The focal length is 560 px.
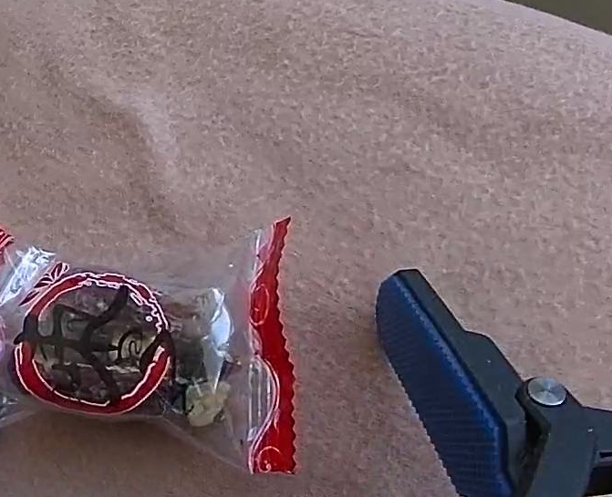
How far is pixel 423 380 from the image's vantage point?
0.334 ft

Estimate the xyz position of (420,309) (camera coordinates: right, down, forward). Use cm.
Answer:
(2.2, 1.2, 10.6)

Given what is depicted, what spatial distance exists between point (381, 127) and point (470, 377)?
75 millimetres

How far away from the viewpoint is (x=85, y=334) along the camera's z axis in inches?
4.21

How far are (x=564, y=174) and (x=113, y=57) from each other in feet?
0.444

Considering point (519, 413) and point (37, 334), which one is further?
point (37, 334)

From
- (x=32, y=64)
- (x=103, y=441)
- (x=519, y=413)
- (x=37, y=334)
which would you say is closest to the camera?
(x=519, y=413)

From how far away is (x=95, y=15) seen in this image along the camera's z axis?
0.164 metres

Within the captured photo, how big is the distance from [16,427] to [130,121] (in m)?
0.092

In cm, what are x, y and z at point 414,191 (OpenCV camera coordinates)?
(2.7, -1.3, 13.6)

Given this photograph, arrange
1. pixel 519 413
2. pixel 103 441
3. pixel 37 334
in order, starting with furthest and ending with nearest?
pixel 103 441
pixel 37 334
pixel 519 413

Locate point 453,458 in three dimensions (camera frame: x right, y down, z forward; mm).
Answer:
(26, 36, 89)

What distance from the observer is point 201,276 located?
0.420 ft

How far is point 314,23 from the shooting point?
153mm

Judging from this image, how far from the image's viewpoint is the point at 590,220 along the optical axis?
5.02 inches

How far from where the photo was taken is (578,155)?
5.20 inches

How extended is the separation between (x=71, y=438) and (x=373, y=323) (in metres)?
0.078

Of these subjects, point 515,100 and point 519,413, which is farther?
point 515,100

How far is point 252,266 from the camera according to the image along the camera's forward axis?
12.0 centimetres

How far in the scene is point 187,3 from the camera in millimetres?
162

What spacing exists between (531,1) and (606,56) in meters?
0.544

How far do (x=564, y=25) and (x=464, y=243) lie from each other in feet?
0.247

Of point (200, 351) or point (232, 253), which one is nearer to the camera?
point (200, 351)
